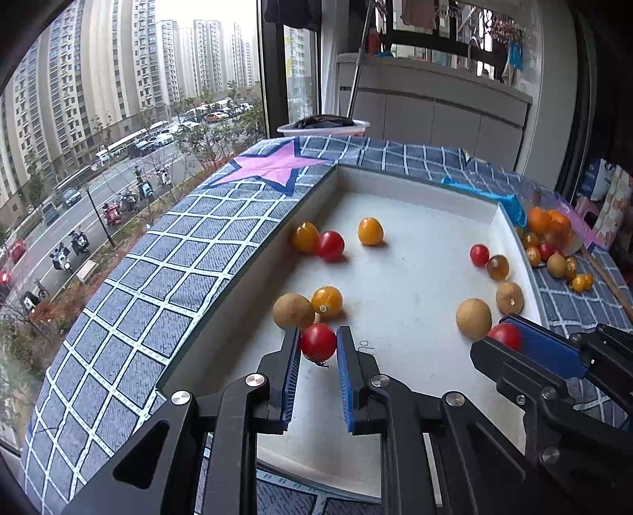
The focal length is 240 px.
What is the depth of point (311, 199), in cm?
22.4
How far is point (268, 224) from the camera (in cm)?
24.0
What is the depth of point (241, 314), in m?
0.15
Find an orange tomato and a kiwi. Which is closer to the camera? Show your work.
Orange tomato: pixel (304, 238), depth ≈ 19.0 cm
Kiwi: pixel (293, 310), depth ≈ 13.7 cm
Compare the depths: 13.7 < 19.0
Closer: kiwi
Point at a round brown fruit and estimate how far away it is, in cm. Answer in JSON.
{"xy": [473, 317], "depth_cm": 12.9}
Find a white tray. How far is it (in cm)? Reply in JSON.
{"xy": [403, 290], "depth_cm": 17.2}
